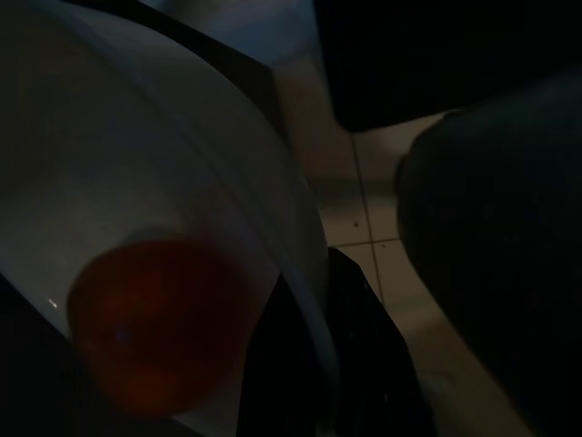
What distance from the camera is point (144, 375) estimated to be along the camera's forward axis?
0.109m

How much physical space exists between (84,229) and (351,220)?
1.961ft

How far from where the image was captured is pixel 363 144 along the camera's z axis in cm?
67.0

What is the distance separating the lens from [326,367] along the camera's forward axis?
0.222 feet

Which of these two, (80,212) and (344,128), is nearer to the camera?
(80,212)

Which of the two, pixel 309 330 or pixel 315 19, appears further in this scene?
pixel 315 19

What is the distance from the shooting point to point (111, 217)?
0.155 m

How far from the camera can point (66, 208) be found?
15.9cm

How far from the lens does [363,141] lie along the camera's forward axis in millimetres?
669

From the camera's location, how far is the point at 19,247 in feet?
0.541

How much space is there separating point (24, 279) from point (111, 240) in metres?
0.049

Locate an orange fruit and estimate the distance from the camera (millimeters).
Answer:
(150, 319), 109 millimeters

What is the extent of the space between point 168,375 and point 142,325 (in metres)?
0.019

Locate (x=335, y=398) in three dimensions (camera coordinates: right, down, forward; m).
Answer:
(0.007, 0.033, 0.067)

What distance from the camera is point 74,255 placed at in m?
0.170

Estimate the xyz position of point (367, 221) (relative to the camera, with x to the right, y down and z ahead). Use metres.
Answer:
(0.142, 0.008, 0.715)

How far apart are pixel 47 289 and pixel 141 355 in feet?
0.312

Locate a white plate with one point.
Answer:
(182, 182)
